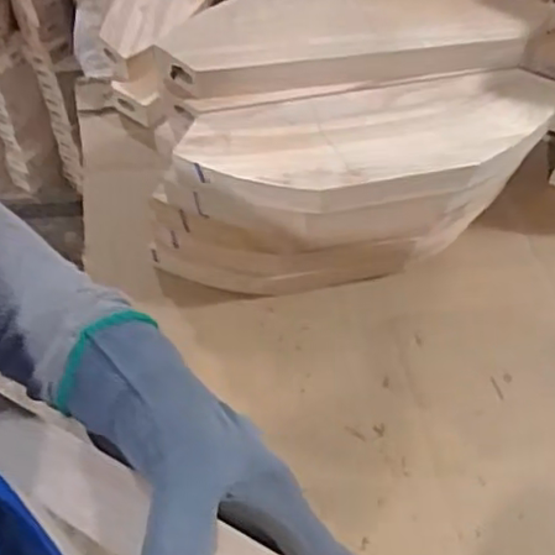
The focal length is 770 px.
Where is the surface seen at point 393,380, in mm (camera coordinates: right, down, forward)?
(103, 91, 682)

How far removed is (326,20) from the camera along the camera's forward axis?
0.66 meters

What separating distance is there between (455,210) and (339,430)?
0.22m

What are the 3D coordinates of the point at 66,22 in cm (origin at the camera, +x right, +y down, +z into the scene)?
(-34.7, -41.9, 128.5)

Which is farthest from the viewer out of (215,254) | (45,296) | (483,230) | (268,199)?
(483,230)

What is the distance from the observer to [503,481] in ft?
2.04

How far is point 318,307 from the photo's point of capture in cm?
71.2

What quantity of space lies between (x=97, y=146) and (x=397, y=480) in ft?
1.56

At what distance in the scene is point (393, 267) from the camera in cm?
73.0

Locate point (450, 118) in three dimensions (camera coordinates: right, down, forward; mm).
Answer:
(144, -132, 638)

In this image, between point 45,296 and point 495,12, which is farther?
point 495,12

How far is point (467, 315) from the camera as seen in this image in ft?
2.32

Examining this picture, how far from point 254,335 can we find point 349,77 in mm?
239

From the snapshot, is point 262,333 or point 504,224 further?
point 504,224

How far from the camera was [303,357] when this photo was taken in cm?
68.9

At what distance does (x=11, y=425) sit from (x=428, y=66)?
455 millimetres

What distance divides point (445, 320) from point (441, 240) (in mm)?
75

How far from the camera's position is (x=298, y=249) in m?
0.67

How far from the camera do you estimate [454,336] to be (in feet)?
2.30

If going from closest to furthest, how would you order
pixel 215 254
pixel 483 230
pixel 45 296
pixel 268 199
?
pixel 45 296, pixel 268 199, pixel 215 254, pixel 483 230

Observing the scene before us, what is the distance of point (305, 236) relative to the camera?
652 mm

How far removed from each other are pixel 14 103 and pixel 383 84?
0.92 meters
